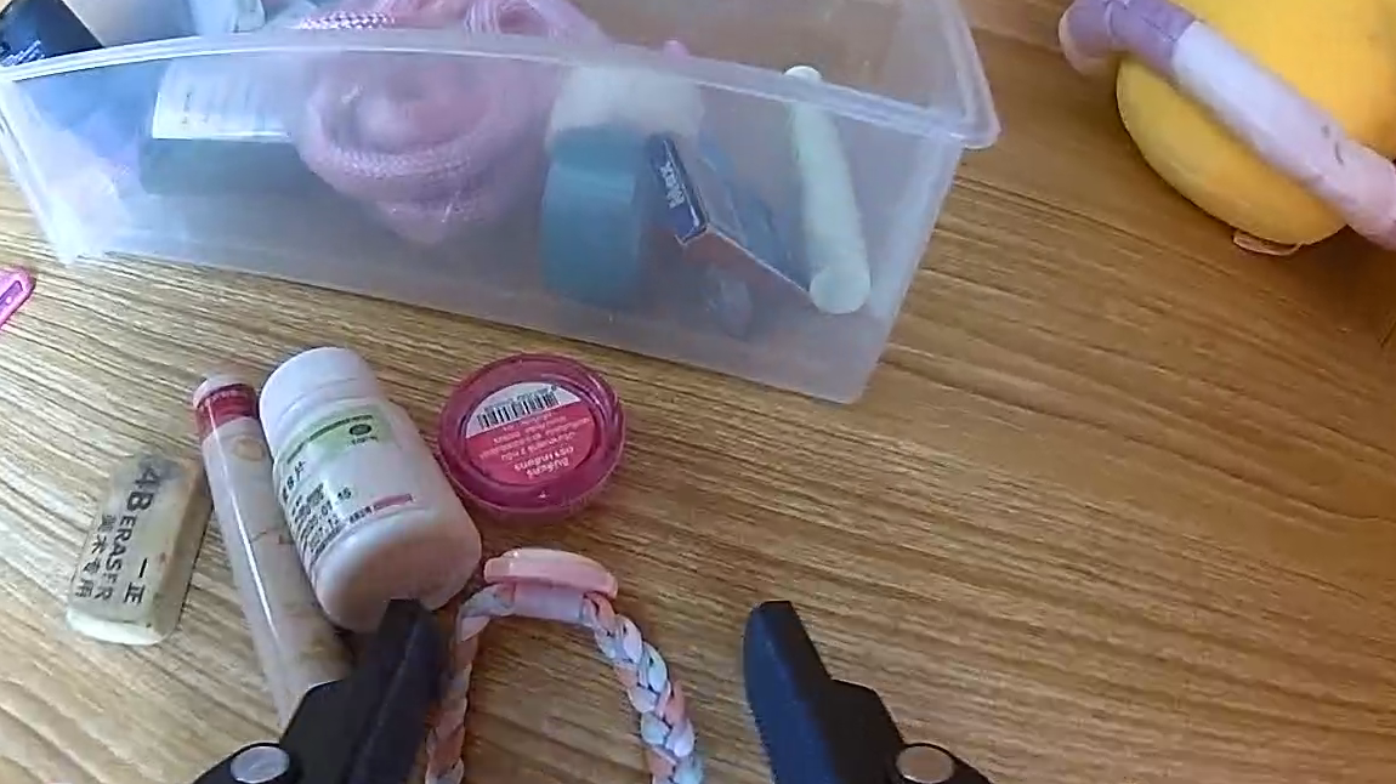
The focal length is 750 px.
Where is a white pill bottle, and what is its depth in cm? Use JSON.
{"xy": [380, 527], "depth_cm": 11.2}
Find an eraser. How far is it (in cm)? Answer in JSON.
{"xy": [137, 560], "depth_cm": 12.8}
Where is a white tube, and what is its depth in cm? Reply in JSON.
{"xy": [832, 220], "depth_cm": 12.2}
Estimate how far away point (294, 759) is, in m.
0.074
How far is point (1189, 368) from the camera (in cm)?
16.5
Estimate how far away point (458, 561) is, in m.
0.121
